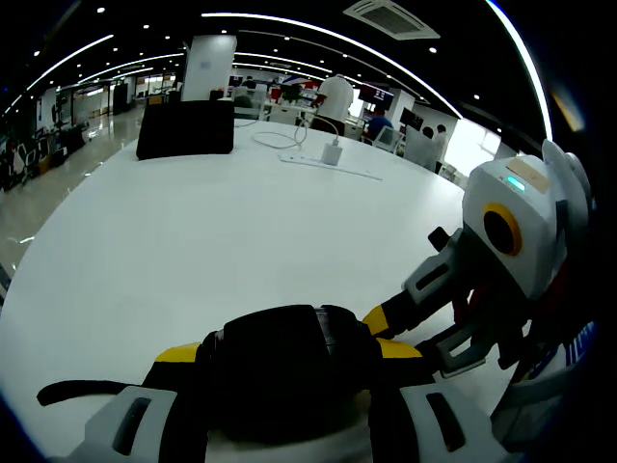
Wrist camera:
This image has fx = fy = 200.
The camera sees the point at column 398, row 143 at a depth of 2740mm.
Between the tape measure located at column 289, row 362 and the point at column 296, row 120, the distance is 3592mm.
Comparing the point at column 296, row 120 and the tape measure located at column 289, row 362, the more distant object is the point at column 296, row 120.
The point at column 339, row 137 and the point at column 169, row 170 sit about 900mm from each other.
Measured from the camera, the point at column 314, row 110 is 3090mm away.
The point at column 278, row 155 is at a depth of 466mm.
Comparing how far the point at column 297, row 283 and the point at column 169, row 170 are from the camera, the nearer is the point at column 297, row 283.
